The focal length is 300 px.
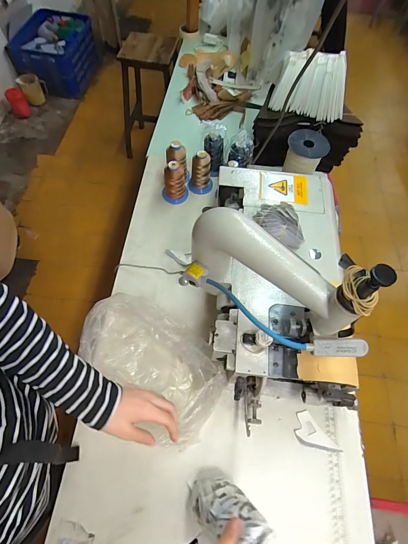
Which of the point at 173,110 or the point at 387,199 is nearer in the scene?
the point at 173,110

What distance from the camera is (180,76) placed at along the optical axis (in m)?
0.980

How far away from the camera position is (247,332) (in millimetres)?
498

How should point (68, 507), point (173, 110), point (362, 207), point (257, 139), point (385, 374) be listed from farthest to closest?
1. point (362, 207)
2. point (385, 374)
3. point (173, 110)
4. point (257, 139)
5. point (68, 507)

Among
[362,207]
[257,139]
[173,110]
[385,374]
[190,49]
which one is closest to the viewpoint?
[257,139]

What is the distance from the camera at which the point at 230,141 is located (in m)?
0.741

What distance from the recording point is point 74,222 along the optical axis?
1645 mm

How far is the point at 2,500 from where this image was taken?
33.3 centimetres

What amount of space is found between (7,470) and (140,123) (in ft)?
5.442

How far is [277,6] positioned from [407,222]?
4.503 ft

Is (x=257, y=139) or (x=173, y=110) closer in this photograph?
(x=257, y=139)

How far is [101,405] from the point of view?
39.7 centimetres

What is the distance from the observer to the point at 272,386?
22.83 inches

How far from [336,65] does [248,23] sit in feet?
1.822

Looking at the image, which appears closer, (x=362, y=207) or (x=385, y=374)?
(x=385, y=374)

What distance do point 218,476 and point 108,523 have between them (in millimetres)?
193

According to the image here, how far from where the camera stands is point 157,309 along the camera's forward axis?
1.941 feet

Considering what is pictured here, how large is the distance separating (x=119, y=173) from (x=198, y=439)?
1550 mm

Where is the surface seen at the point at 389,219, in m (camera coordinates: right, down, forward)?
(1.051, -0.298, 1.676)

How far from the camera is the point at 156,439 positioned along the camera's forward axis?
48.1 cm

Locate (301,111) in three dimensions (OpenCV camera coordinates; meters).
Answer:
(0.246, -0.404, 0.742)

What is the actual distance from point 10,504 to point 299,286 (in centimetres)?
44.0

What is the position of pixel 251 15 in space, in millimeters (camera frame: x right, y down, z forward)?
(167, -896, 1031)
